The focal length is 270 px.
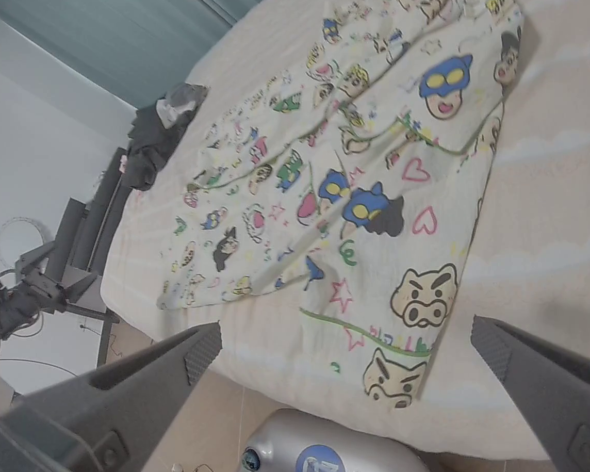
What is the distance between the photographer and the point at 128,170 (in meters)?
0.865

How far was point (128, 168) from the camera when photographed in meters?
0.863

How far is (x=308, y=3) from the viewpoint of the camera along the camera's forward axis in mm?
557

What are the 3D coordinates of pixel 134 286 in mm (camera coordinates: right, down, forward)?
(-430, 142, 677)

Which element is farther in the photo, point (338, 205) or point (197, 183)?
point (197, 183)

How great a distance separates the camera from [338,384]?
201mm

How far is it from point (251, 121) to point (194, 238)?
22.3 cm

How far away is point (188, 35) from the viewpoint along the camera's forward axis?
158.1 cm

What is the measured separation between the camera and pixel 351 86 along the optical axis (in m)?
0.259

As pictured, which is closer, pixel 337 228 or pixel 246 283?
pixel 337 228

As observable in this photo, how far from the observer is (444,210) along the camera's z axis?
0.166m

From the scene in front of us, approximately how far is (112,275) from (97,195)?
1790mm

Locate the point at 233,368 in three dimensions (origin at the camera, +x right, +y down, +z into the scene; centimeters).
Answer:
(-7.4, 15.5, 30.6)

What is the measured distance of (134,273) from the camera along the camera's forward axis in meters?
0.706

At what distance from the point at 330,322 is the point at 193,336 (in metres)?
0.138

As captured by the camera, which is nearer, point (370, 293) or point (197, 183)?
point (370, 293)

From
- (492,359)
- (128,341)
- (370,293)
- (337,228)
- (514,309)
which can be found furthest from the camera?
(128,341)

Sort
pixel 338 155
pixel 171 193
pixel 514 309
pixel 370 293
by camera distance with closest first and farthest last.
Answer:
pixel 514 309 < pixel 370 293 < pixel 338 155 < pixel 171 193

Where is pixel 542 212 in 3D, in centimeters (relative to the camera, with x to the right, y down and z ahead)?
(14.8, -0.9, 11.9)

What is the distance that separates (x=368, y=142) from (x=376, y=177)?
38 millimetres

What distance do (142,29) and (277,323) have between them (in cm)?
235.0

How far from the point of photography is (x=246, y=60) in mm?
695

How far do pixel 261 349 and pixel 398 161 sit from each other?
0.223 meters
